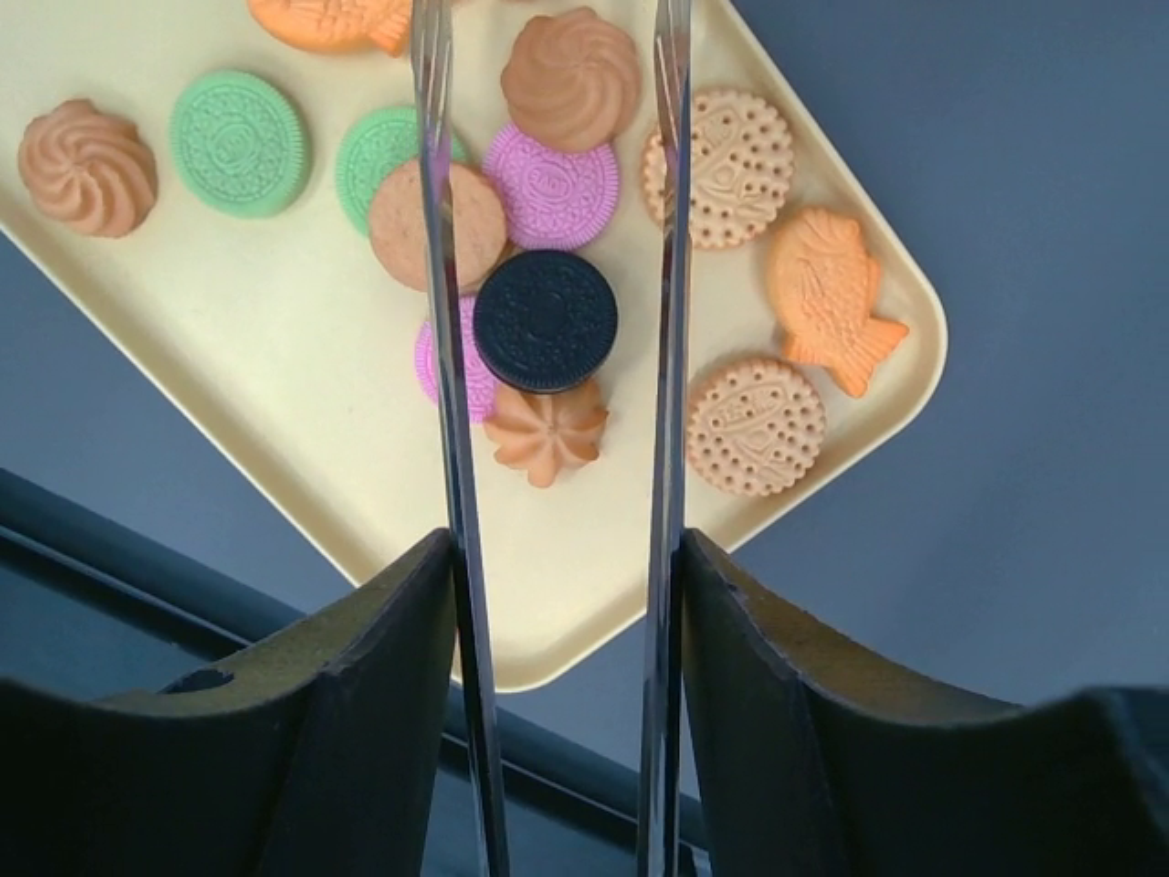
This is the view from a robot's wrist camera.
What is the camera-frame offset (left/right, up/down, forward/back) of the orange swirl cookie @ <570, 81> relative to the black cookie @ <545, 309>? Right 0.8 centimetres; up 6.4 centimetres; back 1.7 centimetres.
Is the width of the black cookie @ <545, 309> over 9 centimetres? No.
